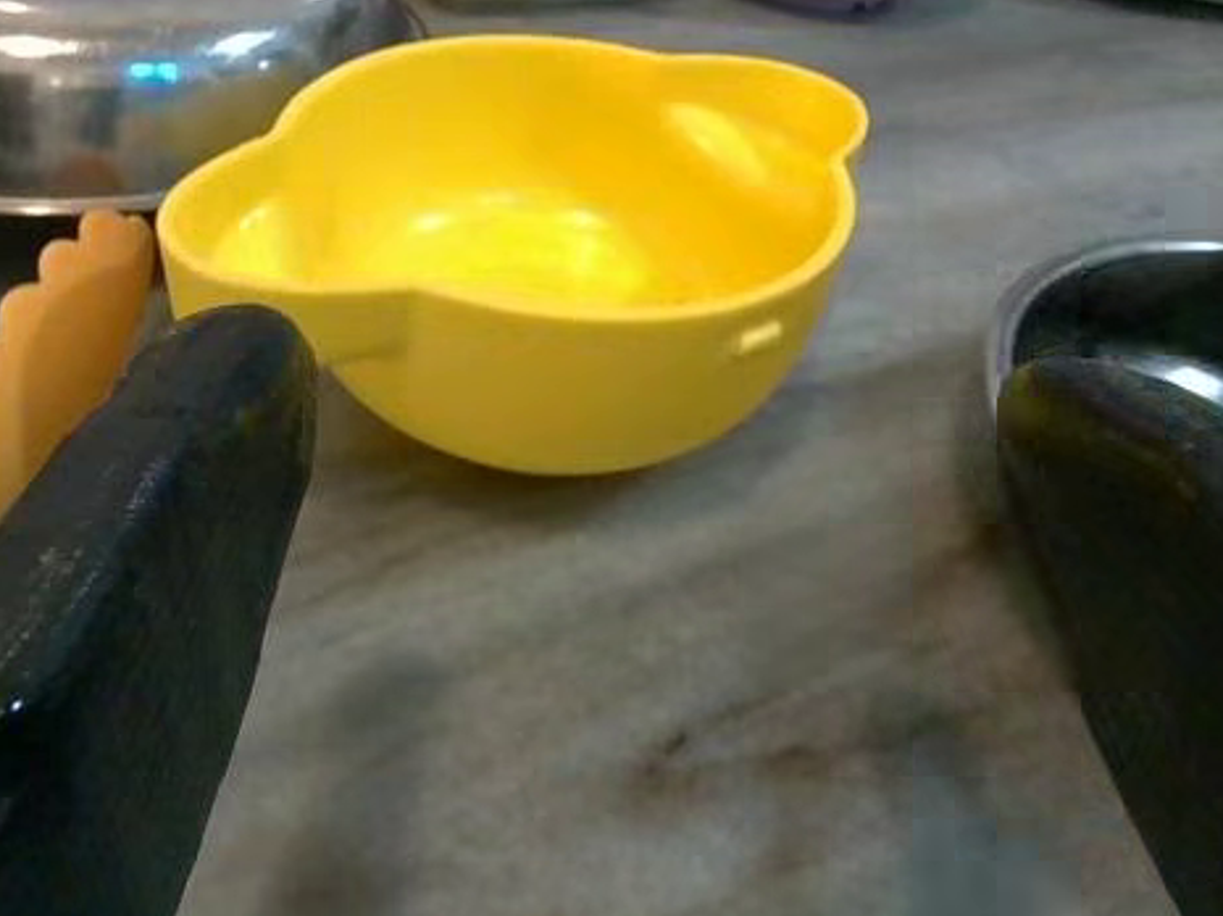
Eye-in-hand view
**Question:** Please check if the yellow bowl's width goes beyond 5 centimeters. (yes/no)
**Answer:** Yes.

